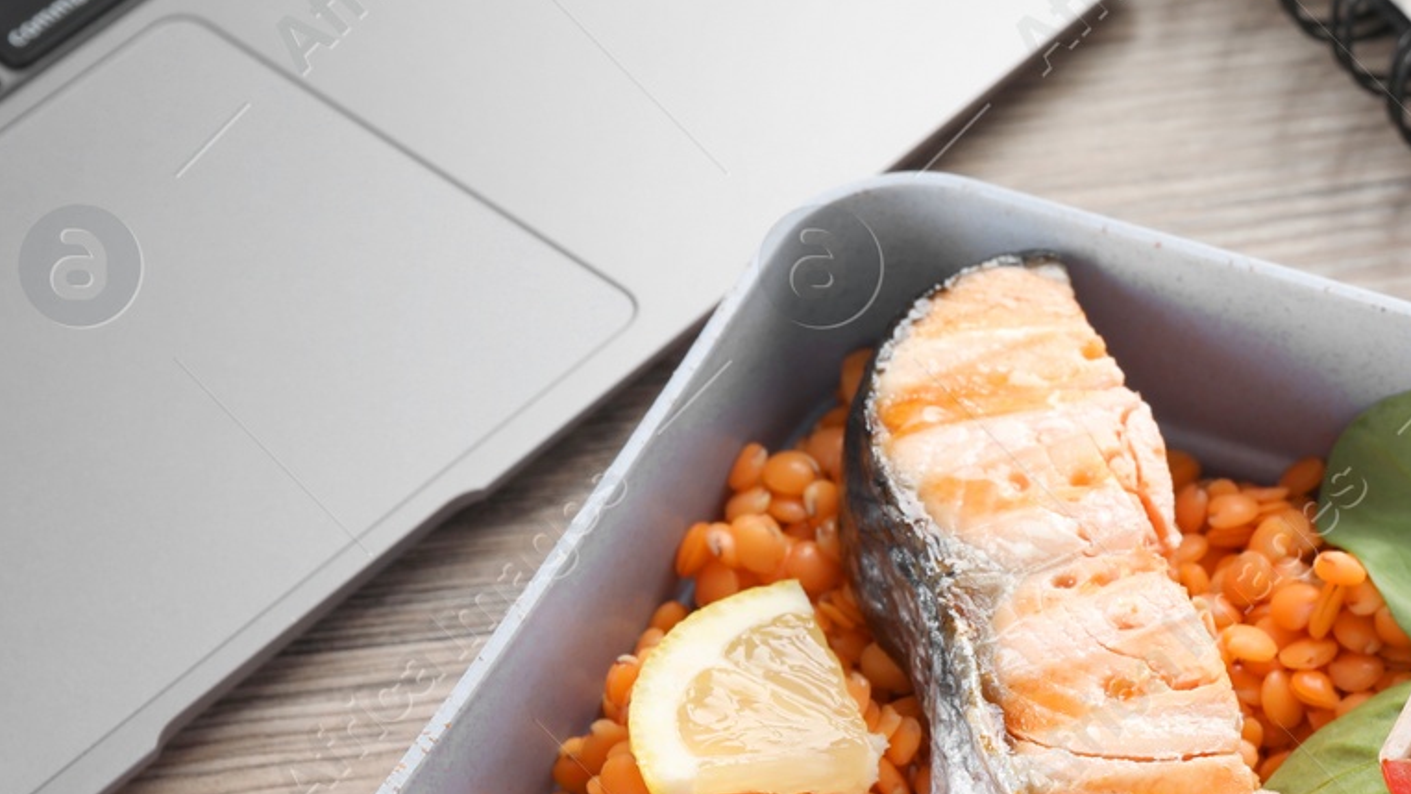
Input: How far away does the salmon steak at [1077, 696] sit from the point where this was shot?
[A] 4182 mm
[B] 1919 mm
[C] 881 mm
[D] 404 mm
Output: D
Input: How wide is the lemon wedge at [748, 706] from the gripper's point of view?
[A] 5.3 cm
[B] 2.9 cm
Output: B
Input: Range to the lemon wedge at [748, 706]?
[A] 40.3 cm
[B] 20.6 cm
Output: A
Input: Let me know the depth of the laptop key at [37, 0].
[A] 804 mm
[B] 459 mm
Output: B
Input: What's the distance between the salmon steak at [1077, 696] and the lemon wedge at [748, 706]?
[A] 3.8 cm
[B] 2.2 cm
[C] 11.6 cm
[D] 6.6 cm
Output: A
